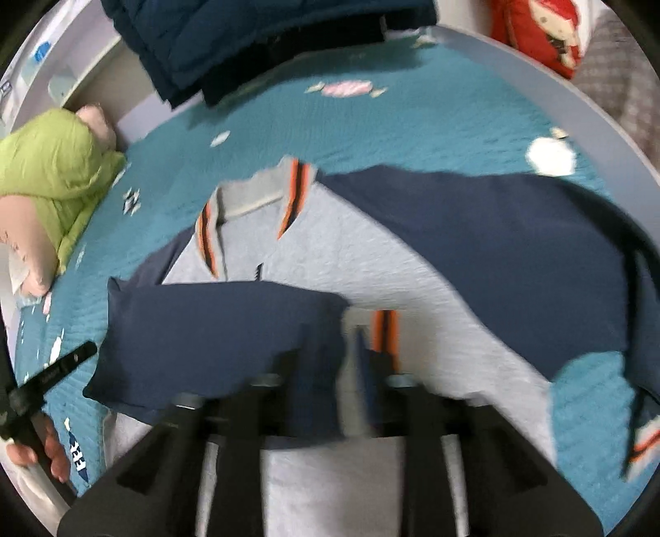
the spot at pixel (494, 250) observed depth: 18 centimetres
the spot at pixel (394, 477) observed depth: 12 centimetres
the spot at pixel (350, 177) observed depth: 26 centimetres
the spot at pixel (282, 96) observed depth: 44 centimetres
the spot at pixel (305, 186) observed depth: 25 centimetres
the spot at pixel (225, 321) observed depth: 20 centimetres
